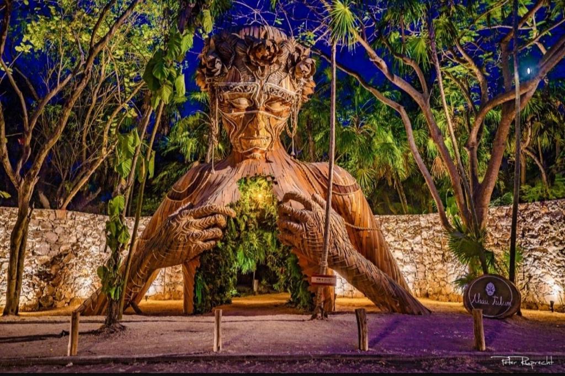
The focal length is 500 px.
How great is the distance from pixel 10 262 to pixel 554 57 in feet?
34.4

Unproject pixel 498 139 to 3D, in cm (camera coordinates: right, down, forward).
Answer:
(425, -96, 977)

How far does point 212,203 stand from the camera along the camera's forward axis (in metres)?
7.94

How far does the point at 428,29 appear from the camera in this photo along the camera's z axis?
1009cm

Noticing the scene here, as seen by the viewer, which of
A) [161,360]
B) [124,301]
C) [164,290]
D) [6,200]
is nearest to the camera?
[161,360]

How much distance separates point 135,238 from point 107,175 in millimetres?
13648

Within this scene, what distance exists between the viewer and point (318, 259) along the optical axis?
7.50 metres

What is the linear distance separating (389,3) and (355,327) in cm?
631

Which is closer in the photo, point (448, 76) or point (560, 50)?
point (560, 50)

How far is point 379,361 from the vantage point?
4.96 meters

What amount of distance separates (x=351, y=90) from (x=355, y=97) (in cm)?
75

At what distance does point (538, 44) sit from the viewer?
33.4 ft

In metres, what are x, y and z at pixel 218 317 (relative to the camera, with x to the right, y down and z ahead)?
(-0.70, 1.41, 5.39)

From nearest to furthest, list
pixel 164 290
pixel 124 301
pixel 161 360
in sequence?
1. pixel 161 360
2. pixel 124 301
3. pixel 164 290

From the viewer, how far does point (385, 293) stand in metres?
7.73

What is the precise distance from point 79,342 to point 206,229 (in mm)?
2485

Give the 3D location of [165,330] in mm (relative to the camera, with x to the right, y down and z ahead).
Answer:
(-1536, 1877, 6527)

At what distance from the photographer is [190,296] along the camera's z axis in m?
8.27

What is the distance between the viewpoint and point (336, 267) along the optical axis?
7.55 metres

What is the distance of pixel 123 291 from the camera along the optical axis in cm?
650

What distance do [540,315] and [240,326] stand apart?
6195 millimetres

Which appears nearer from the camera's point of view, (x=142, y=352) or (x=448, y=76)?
(x=142, y=352)

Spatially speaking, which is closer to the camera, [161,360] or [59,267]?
[161,360]
